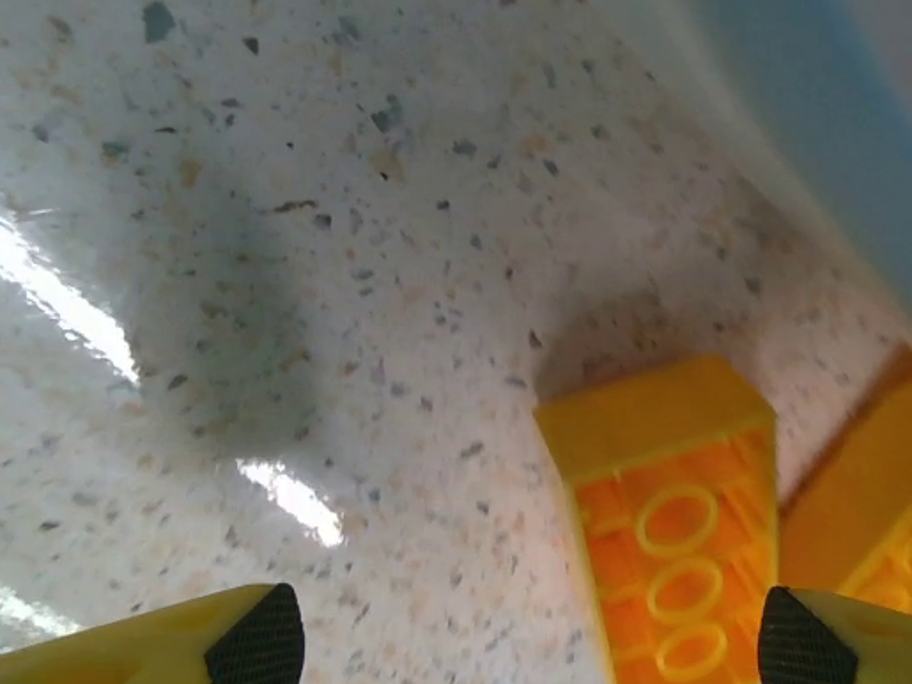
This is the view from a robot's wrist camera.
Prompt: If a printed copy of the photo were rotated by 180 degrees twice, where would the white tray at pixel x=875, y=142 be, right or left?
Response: right

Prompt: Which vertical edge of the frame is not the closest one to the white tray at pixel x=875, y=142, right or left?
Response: left

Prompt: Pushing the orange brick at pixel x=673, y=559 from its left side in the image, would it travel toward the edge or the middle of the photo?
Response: the edge

